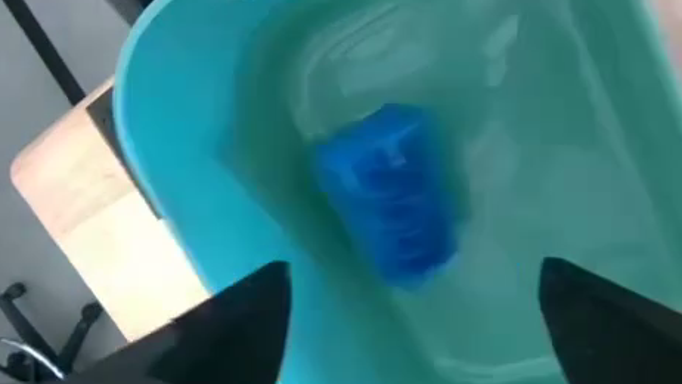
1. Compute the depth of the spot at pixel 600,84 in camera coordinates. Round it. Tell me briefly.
The depth is 17 cm.
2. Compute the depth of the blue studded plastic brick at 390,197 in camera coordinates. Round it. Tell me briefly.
The depth is 19 cm.
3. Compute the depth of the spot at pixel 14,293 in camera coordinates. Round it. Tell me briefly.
The depth is 168 cm.
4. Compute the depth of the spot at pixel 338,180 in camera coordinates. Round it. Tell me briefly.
The depth is 18 cm.
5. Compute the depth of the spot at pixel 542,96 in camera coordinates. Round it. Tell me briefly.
The depth is 18 cm.
